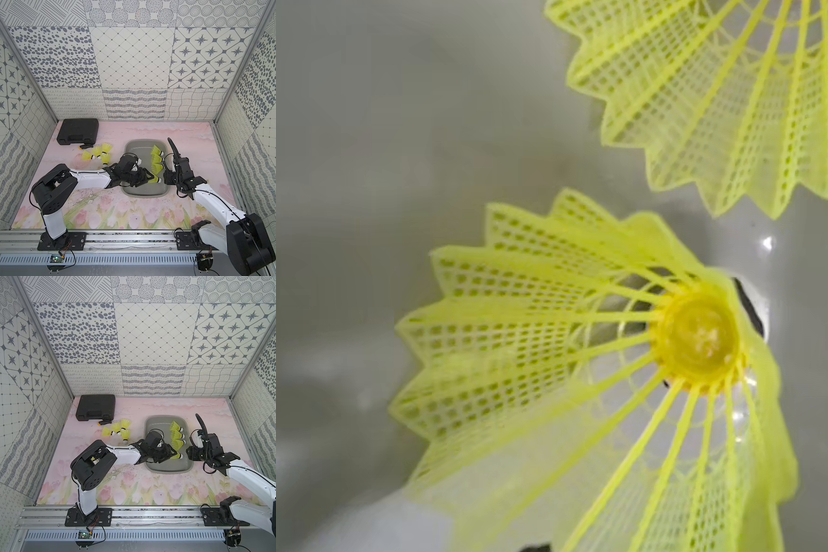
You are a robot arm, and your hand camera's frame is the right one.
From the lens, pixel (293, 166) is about 9 cm away.
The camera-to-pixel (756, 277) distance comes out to 17 cm.
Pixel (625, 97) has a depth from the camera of 12 cm.
